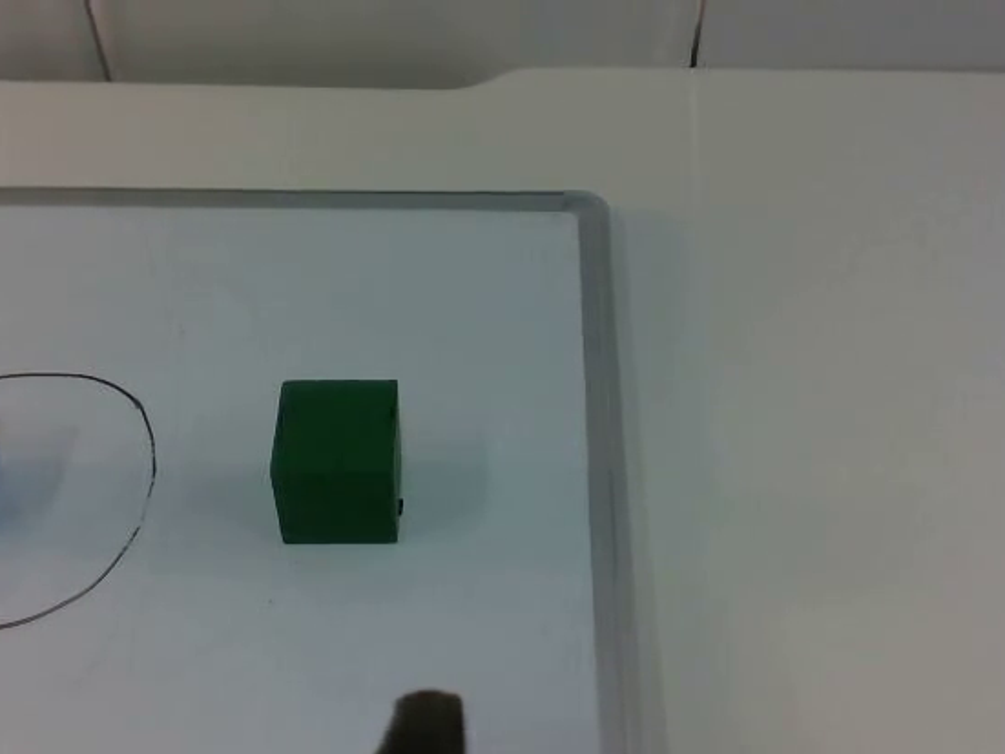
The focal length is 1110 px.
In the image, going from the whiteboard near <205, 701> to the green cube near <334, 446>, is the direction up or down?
up
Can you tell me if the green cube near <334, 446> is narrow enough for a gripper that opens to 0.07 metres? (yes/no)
Yes.
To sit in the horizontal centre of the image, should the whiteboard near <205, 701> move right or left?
right
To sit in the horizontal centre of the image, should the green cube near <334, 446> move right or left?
right
